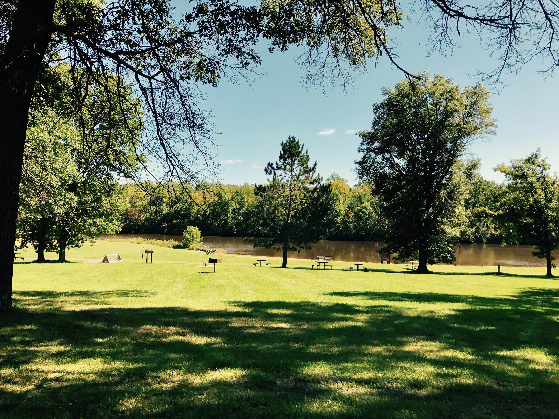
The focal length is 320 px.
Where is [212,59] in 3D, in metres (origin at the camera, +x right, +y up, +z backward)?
(-1.49, 3.34, -7.19)

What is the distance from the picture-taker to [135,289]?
11.8 metres

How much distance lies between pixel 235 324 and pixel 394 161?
2334 cm

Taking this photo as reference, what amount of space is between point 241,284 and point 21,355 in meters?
9.81

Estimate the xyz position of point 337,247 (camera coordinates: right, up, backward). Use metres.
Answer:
(10.82, -7.09, -60.44)

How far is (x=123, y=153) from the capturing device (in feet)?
23.2

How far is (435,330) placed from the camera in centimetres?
634

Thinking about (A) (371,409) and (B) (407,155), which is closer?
(A) (371,409)

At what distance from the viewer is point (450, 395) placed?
3.54 metres

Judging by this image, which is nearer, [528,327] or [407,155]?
[528,327]

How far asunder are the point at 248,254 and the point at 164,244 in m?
15.2

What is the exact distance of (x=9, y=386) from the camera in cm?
347

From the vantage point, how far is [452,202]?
25.0 m

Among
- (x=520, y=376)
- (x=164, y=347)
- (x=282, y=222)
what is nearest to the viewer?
(x=520, y=376)

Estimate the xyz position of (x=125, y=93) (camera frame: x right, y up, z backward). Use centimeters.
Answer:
(-390, 294, -812)

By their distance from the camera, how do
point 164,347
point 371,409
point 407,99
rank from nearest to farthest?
point 371,409 → point 164,347 → point 407,99

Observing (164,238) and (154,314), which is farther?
(164,238)

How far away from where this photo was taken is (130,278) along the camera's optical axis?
1509cm

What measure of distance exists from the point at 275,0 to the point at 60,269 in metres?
18.1

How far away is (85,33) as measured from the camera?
642cm

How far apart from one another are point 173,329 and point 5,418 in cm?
317

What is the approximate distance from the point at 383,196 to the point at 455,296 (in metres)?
16.4

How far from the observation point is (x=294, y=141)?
3147 centimetres
